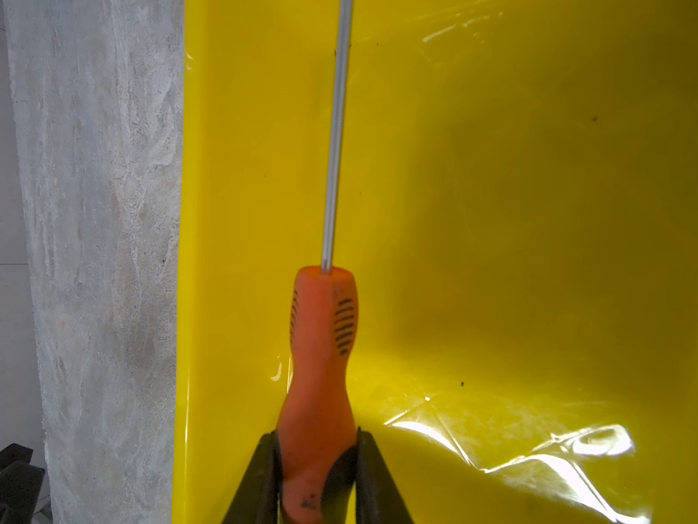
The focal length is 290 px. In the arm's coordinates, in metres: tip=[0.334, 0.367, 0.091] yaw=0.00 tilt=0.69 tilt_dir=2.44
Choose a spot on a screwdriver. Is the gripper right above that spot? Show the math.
Screwdriver: at (319, 354)
Going straight down, the gripper lands at: (388, 375)
Error right in the picture ≈ 0.010 m (as if seen from straight overhead; perspective puts the point's pixel left of the landing spot)
Error up in the picture ≈ 0.033 m
Picture right, in the arm's axes = (cos(yaw), sin(yaw)) = (cos(0.00), sin(0.00)) = (1.000, 0.000)
Picture up, in the arm's axes = (-sin(yaw), cos(yaw)) = (0.000, 1.000)
Move = error right * picture right + error up * picture up = 0.010 * (1.000, 0.000) + 0.033 * (0.000, 1.000) = (0.010, 0.033) m
Target = tip + move = (0.334, 0.367) + (0.010, 0.033) = (0.344, 0.400) m
Distance to move = sqrt(0.010^2 + 0.033^2) = 0.034 m
Lined up (within 0.02 m)? 0.034 >= 0.02, so no
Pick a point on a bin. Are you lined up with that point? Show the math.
Bin: at (550, 181)
Going straight down, the gripper lands at: (388, 375)
Error right in the picture ≈ 0.065 m
Error up in the picture ≈ 0.083 m
Picture right, in the arm's axes = (cos(yaw), sin(yaw)) = (cos(0.00), sin(0.00)) = (1.000, 0.000)
Picture up, in the arm's axes = (-sin(yaw), cos(yaw)) = (0.000, 1.000)
Move = error right * picture right + error up * picture up = 0.065 * (1.000, 0.000) + 0.083 * (0.000, 1.000) = (0.065, 0.083) m
Target = tip + move = (0.334, 0.367) + (0.065, 0.083) = (0.399, 0.450) m
Distance to move = sqrt(0.065^2 + 0.083^2) = 0.105 m
Lined up (within 0.02 m)? 0.105 >= 0.02, so no
